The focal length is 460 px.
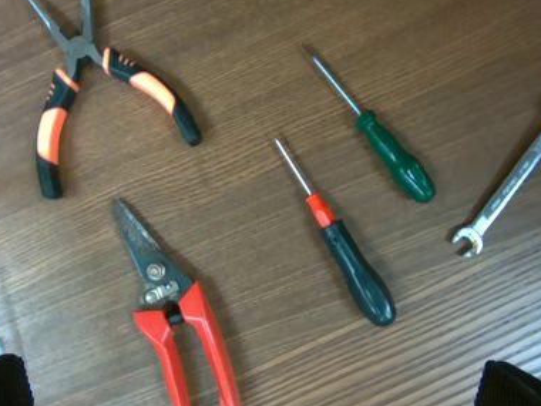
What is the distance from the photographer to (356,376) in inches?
12.44

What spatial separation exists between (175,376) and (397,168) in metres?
0.20

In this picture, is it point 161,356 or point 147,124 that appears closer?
point 161,356

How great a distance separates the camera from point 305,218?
323 millimetres

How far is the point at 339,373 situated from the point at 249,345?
0.06m

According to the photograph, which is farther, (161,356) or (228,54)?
(228,54)

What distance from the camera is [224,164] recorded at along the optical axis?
0.33 meters

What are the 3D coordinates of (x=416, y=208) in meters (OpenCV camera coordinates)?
(0.101, 0.004, 0.324)

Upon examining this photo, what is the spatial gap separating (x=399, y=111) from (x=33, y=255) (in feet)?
0.91

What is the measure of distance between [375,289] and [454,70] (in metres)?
0.17

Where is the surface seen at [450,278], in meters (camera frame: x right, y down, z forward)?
(0.124, 0.052, 0.321)

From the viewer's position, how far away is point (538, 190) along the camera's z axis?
0.33 m

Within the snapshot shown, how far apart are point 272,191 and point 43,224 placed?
0.539ft

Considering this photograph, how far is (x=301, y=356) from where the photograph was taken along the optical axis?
0.32 meters

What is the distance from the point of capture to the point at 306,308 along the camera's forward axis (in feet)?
1.04

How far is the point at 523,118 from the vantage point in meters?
0.33

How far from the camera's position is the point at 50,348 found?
31.5cm

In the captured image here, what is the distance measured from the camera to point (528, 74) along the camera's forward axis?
0.33 metres

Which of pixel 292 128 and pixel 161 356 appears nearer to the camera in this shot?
pixel 161 356

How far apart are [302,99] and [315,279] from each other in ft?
0.42

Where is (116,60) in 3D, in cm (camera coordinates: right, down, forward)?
(-10.6, -9.8, 31.4)
